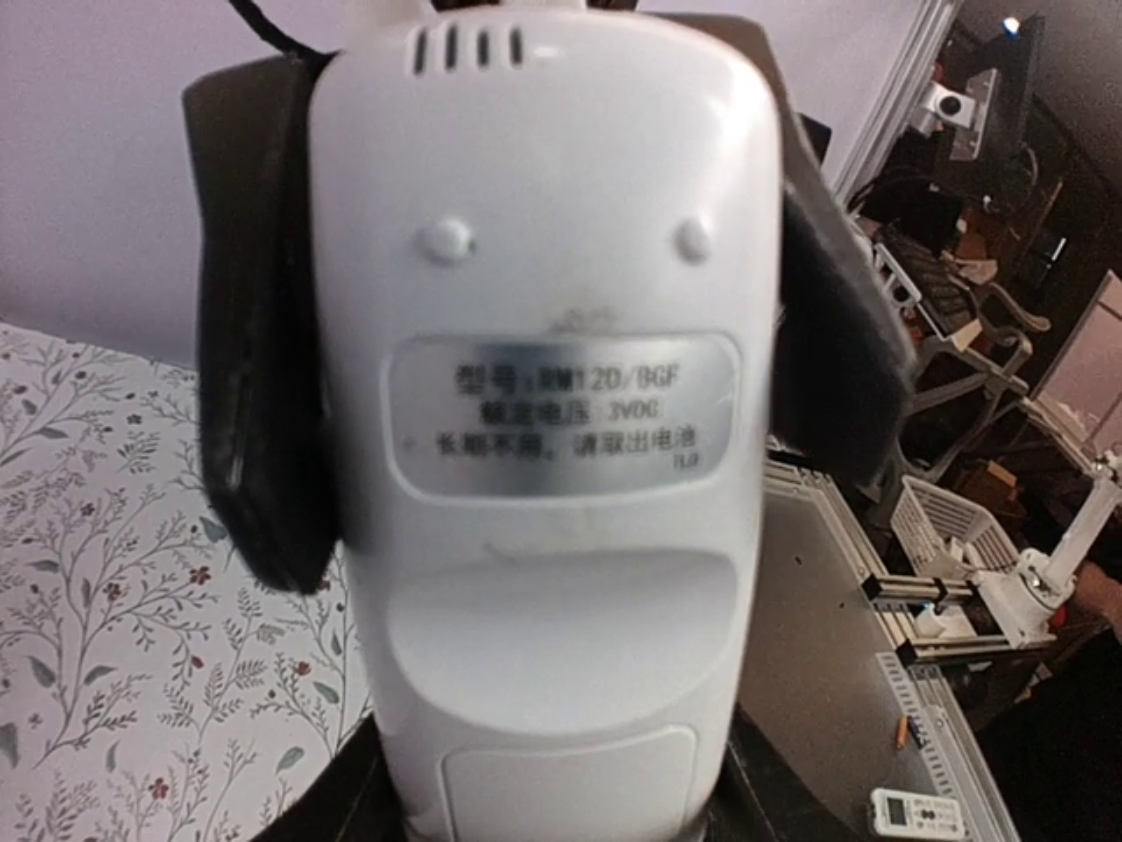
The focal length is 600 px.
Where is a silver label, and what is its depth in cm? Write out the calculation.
Location: (567, 416)
Edge pixels: (391, 418), (733, 414)
Span in pixels = sqrt((733 - 391)^2 + (418 - 414)^2) = 342 px
Physical span ≈ 2.8 cm
Depth = focal length * physical span / span in pixels = 600 * 2.8 / 342 = 4.9 cm
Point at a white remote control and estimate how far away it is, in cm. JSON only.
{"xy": [901, 814], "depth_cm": 40.4}
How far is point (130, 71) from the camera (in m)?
0.450
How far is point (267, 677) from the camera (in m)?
0.370
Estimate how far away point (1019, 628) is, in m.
0.690
